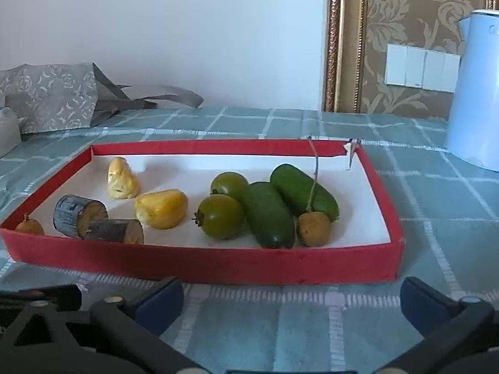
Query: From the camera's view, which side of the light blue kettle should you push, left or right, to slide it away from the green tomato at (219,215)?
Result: left
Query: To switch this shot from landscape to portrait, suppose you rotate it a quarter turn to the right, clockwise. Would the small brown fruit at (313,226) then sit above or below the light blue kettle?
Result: above
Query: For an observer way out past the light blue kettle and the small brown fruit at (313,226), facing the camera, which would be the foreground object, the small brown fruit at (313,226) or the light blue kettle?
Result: the light blue kettle
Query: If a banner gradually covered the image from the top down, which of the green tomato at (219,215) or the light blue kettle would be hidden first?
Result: the light blue kettle
